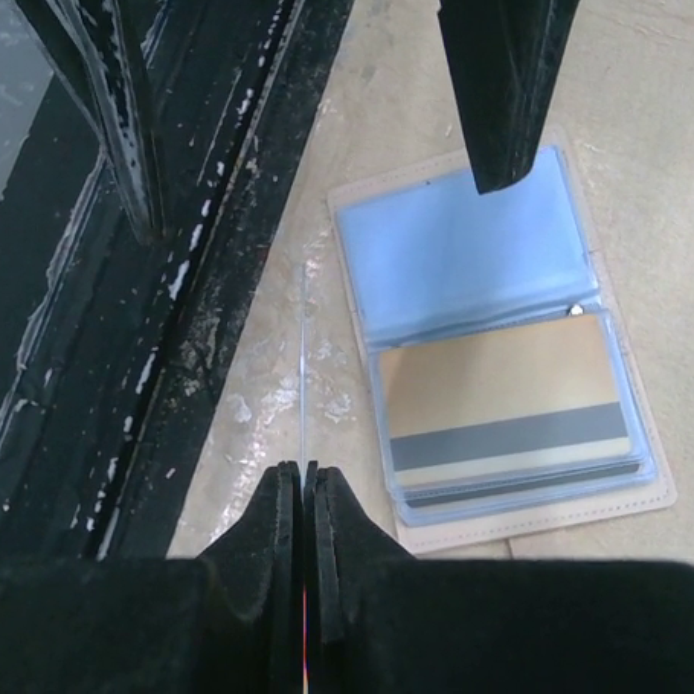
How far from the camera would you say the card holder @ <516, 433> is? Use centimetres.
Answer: 24.7
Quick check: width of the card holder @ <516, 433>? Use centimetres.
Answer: 9.7
